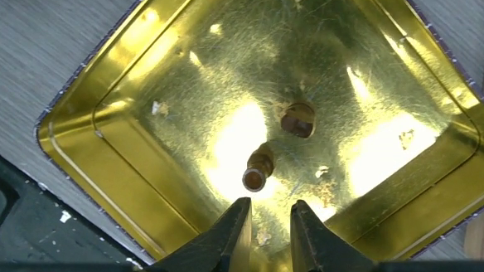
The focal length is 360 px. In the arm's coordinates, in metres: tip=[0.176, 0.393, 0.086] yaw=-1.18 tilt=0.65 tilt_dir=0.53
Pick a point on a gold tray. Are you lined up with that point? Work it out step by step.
Gold tray: at (94, 151)
Going straight down, the gripper lands at: (282, 166)
Gap right in the image ~ -0.105 m
Gap up in the image ~ 0.012 m
Image right, in the arm's axes = (cos(yaw), sin(yaw)) = (cos(-1.18), sin(-1.18)) = (0.381, -0.925)
Image up, in the arm's axes = (-sin(yaw), cos(yaw)) = (0.925, 0.381)
Move = gap right * image right + gap up * image up = -0.105 * (0.381, -0.925) + 0.012 * (0.925, 0.381) = (-0.029, 0.102) m
New position = tip + move = (0.176, 0.393) + (-0.029, 0.102) = (0.147, 0.495) m
Length of the move = sqrt((-0.029)**2 + 0.102**2) = 0.106 m
Lined up (within 0.02 m)? 0.106 >= 0.02, so no
